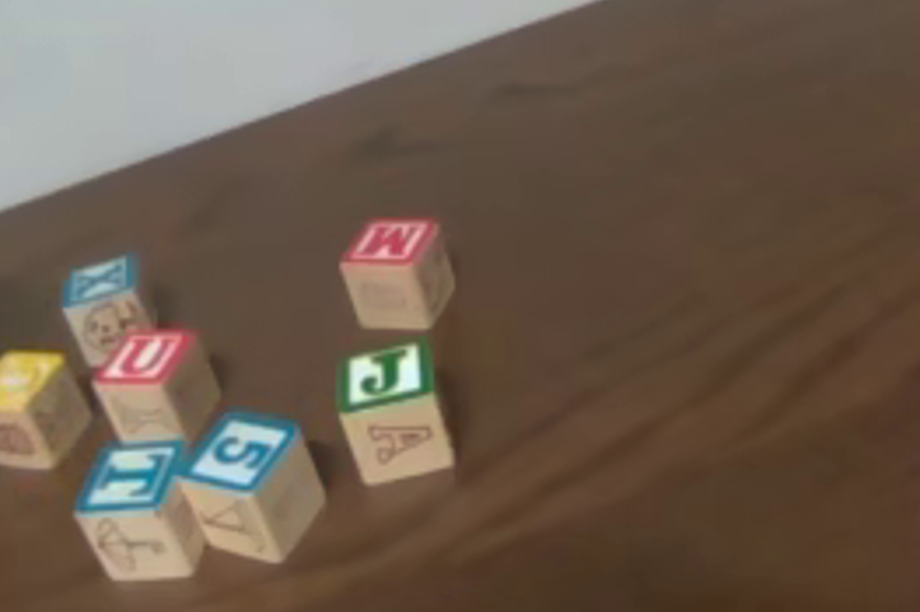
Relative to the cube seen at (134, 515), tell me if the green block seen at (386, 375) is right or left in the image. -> right
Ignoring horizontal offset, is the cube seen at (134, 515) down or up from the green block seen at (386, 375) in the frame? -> down
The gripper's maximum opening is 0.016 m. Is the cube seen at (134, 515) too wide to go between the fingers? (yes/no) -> Yes
